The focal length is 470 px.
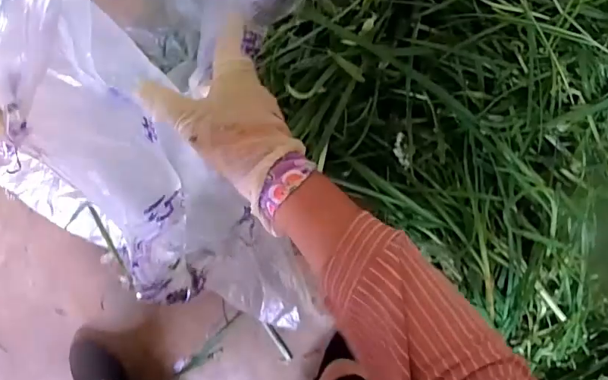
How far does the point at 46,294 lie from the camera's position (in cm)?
62.1

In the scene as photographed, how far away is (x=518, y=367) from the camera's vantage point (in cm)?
25.9

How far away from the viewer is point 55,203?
1.718 ft

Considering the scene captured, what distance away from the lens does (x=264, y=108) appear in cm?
33.1

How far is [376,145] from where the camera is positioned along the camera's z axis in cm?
59.9

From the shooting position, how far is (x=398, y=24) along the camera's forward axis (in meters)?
0.518

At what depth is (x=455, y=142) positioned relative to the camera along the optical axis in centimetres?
58.7

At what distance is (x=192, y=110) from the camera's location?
0.317 m

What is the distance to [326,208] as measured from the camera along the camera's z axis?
0.302 meters
